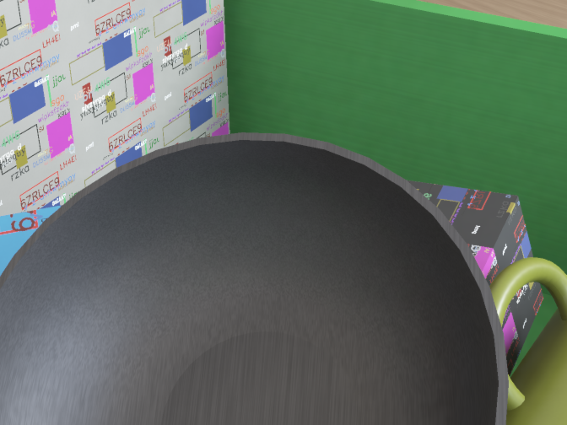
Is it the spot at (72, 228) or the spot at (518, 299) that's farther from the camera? spot at (518, 299)
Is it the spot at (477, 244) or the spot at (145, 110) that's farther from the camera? spot at (145, 110)
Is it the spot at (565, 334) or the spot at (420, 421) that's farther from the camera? spot at (565, 334)
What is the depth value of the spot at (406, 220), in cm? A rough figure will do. 39
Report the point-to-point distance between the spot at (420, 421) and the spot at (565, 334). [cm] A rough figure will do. 9
